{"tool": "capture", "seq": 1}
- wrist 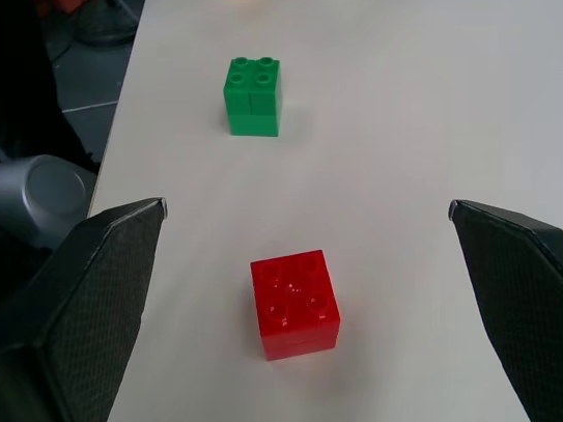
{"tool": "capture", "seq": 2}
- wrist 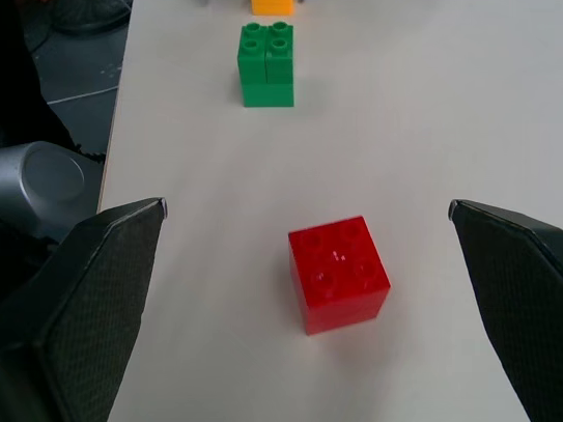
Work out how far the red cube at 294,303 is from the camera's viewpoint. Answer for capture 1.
15.6 cm or so.
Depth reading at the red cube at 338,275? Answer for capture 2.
Approximately 14.8 cm.
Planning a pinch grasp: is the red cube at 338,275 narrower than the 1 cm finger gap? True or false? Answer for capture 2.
False
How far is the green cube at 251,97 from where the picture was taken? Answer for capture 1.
Approximately 23.4 cm.
